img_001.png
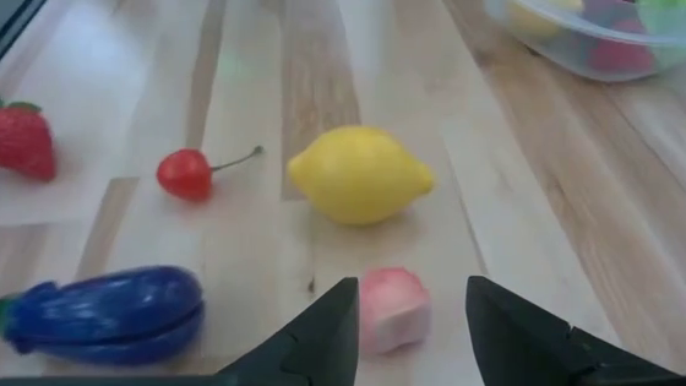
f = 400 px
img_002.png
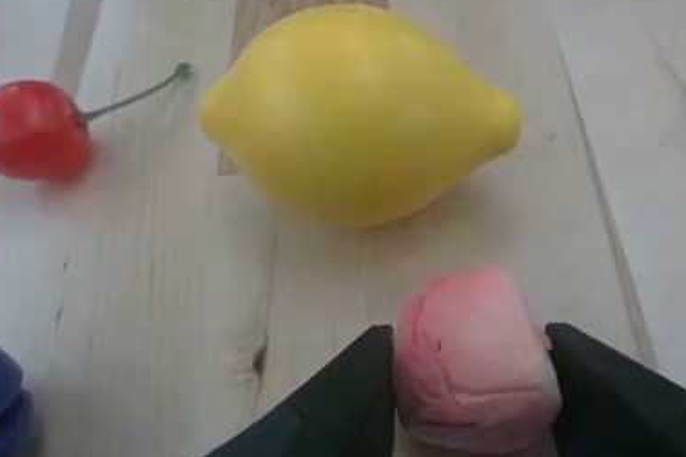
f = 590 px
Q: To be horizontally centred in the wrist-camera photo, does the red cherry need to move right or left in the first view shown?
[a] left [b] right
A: [b]
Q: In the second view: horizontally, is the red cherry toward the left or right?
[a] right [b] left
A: [b]
